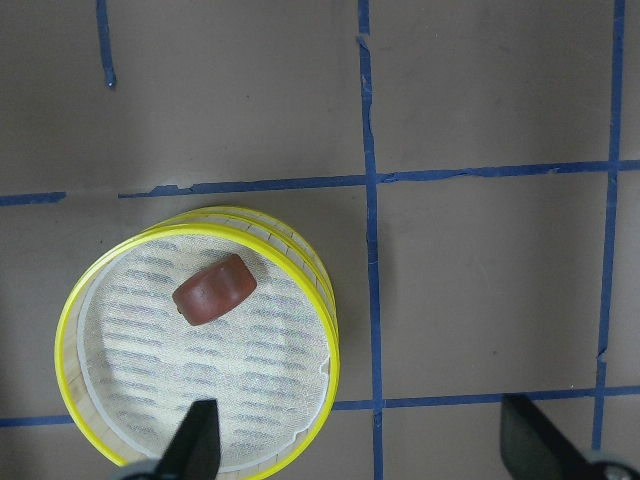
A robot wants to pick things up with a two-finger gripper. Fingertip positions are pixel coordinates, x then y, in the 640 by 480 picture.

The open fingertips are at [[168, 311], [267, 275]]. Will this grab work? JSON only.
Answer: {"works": true}

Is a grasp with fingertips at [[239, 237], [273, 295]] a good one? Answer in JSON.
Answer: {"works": false, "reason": "slips"}

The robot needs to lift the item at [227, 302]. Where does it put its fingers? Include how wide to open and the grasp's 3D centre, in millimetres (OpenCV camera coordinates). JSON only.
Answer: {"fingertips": [[196, 257], [233, 319]], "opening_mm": 60, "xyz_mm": [-87, 40, 379]}

